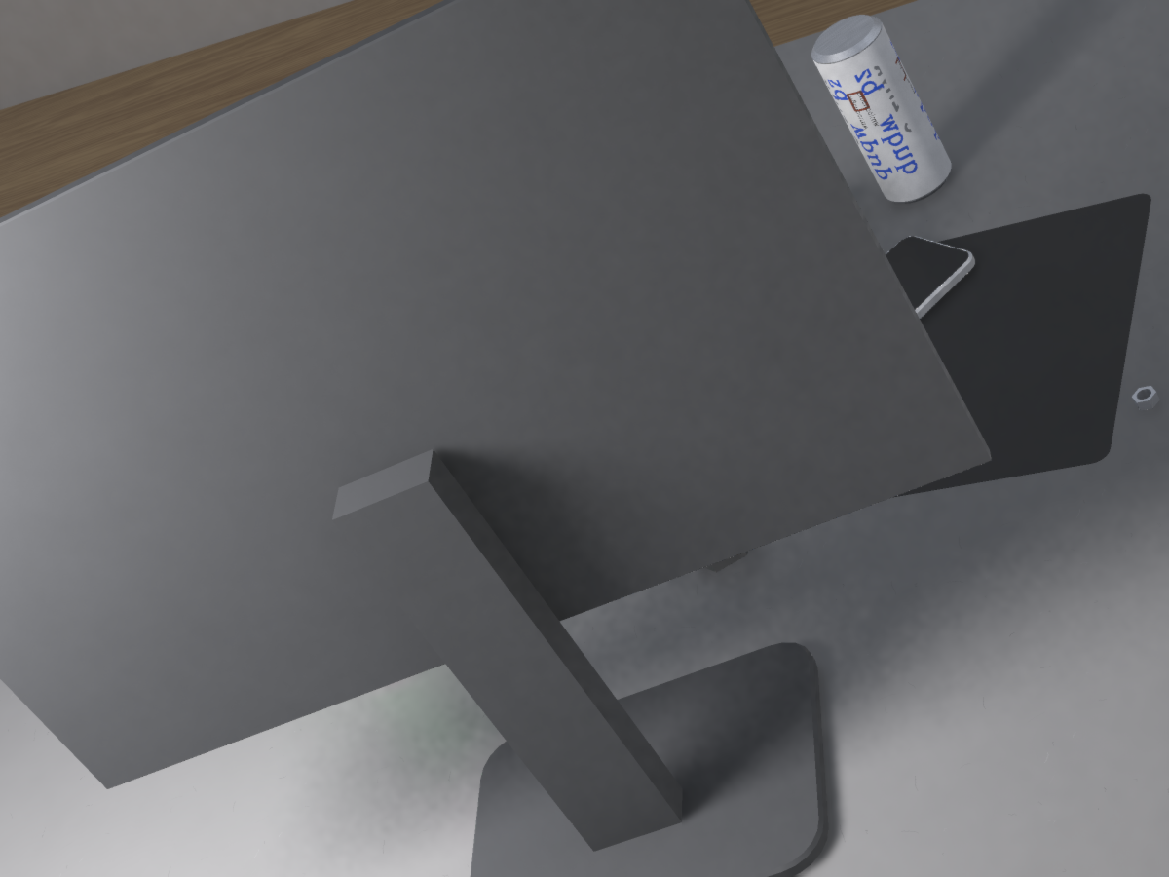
[request] How far does the monitor @ (461,416) sit from the can @ (882,108), in m? Reply in plain English.
[reply] Around 0.56 metres.
[request] Between point (534,801) and the nut @ (1146,398), how far is it, in m? Reply in plain English.
[reply] roughly 0.43 metres
[request] What's the depth of the nut @ (1146,398) in this frame, in m? Reply in plain English.
[reply] Roughly 1.23 metres from the viewpoint.
[request] Please determine how far apart point (623,727) and point (524,533) are. Give it in m. Reply in plain English.
[reply] My estimate is 0.13 metres.
